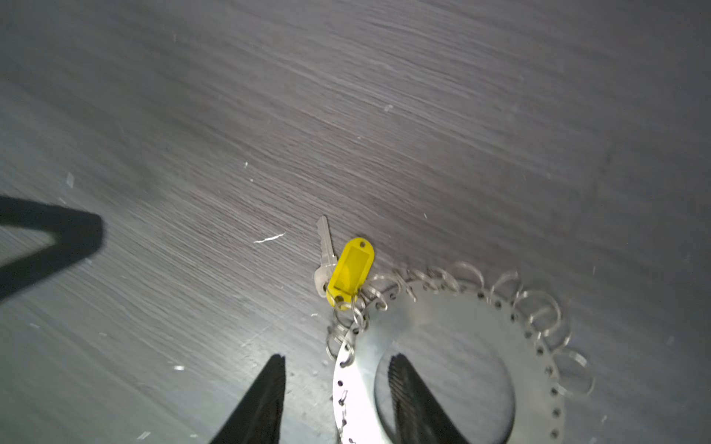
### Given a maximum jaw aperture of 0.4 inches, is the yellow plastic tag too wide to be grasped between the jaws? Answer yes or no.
yes

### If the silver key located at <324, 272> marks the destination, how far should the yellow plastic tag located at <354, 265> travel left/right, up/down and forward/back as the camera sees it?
0.8 inches to the left / 0.2 inches down / 0.1 inches forward

